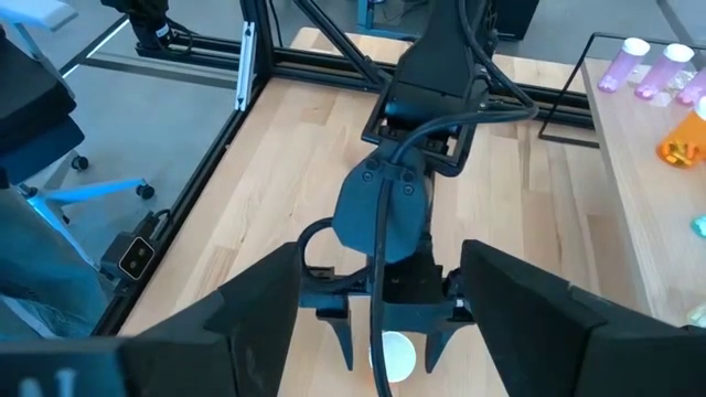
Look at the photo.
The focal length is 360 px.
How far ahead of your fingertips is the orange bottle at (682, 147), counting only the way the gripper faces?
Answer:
28.1 cm ahead.
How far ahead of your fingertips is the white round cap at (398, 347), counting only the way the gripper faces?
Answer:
18.2 cm ahead.
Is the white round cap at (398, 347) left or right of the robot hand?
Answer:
Easy: right.
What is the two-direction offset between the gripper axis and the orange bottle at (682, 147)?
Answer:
Aligning the claw with the orange bottle at (682, 147) in the tool frame takes 34.6 cm to the right and 2.7 cm down.
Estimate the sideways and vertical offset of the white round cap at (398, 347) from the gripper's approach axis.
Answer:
It's 3.5 cm to the right and 20.8 cm down in the gripper's frame.
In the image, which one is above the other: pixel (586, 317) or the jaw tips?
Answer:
The jaw tips appear above pixel (586, 317) in the image.
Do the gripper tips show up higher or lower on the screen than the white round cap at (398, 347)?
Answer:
In the image, the gripper tips appear higher than the white round cap at (398, 347).
